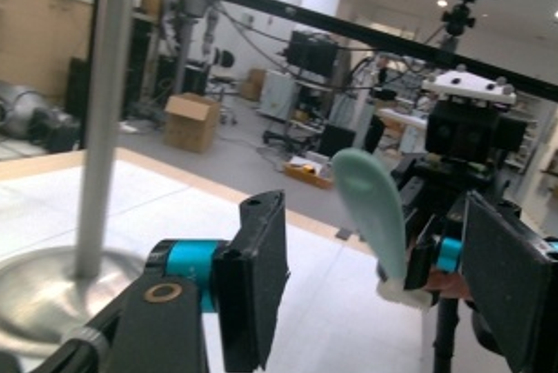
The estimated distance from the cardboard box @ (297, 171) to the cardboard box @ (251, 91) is 189.7 centimetres.
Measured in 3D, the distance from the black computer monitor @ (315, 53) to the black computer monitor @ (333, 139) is 76.1 centimetres.
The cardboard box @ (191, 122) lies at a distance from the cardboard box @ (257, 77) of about 177.9 centimetres.
